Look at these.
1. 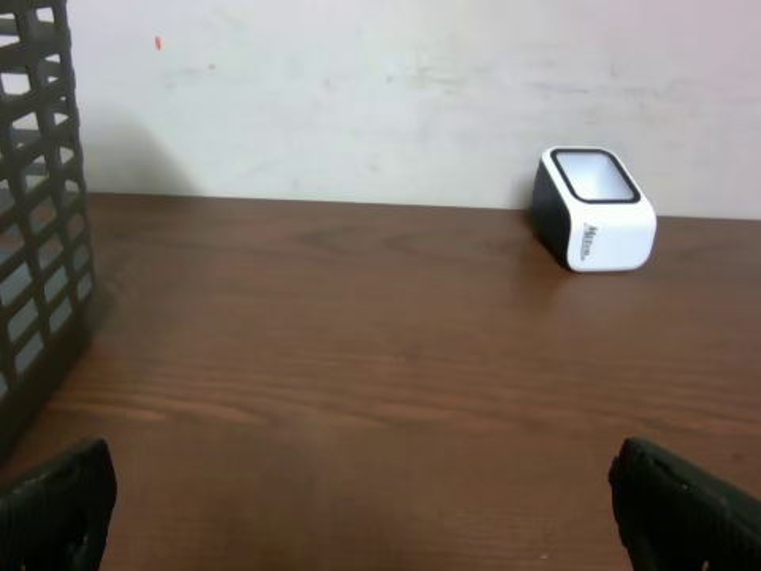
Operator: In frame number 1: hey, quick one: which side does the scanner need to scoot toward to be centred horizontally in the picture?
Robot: left
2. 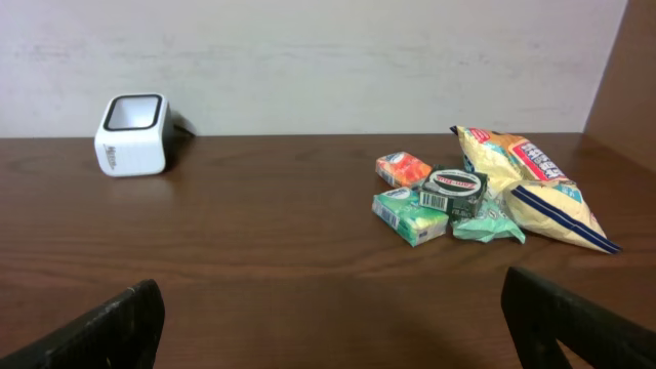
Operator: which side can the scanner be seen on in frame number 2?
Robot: left
